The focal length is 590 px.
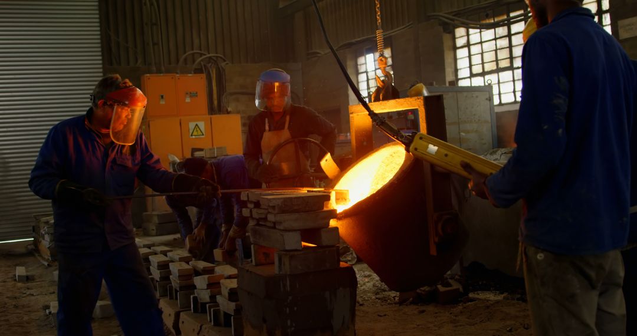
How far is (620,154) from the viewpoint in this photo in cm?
206

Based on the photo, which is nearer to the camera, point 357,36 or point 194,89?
point 194,89

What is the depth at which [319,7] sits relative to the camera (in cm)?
1389

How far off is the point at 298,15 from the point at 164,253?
10085mm

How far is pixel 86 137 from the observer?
3.39m

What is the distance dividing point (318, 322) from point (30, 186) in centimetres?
178

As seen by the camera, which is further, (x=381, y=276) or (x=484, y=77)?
(x=484, y=77)

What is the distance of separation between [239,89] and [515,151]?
494 inches

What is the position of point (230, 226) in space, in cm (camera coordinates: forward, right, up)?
(602, -90, -60)

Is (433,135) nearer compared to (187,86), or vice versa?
(433,135)

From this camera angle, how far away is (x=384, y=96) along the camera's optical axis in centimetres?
382

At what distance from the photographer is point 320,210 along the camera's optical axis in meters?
3.24

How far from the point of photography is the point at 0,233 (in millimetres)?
11258

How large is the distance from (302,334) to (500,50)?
8.61 meters

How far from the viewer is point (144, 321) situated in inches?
135

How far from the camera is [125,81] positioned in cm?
356

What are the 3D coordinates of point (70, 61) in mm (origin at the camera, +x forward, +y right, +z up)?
(11938, -5059, 2171)

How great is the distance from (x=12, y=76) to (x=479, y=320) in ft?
34.4

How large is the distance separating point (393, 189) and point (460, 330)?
1387 millimetres

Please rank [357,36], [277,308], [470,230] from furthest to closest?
[357,36], [470,230], [277,308]

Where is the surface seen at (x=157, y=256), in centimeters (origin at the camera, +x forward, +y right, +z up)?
(520, -143, -78)

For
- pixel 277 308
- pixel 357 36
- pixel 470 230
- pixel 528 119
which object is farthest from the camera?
pixel 357 36

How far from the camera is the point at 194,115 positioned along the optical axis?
1073 centimetres
